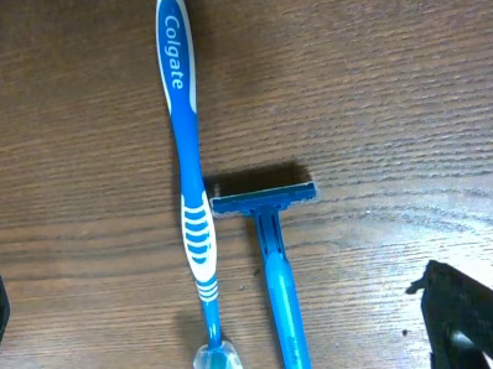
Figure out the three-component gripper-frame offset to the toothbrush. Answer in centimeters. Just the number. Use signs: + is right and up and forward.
(-0.6, +3.1, +7.2)
